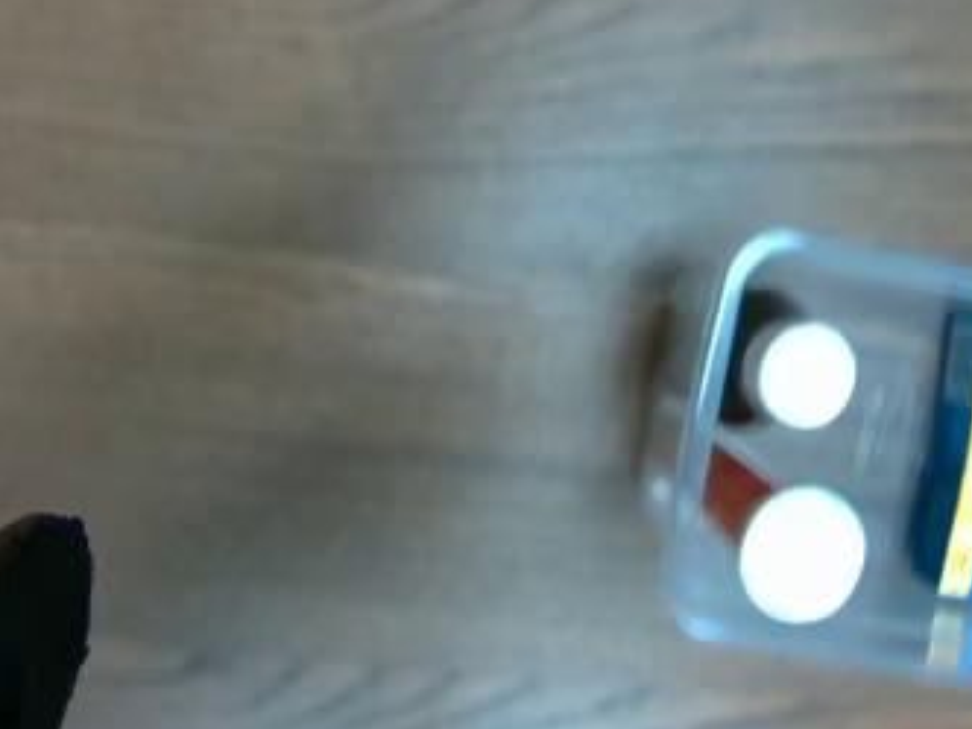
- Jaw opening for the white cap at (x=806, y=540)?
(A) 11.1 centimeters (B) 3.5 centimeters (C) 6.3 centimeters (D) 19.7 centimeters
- (B) 3.5 centimeters
